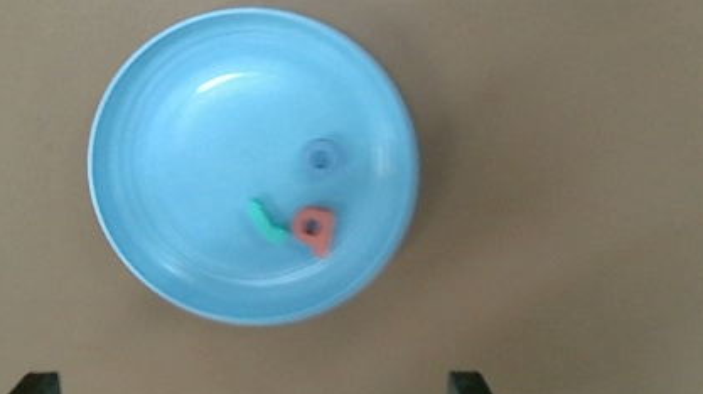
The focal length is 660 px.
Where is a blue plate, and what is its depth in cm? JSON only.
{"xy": [250, 115], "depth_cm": 40.0}
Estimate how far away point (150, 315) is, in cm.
43.6
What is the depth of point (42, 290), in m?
0.432
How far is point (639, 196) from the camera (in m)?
0.415
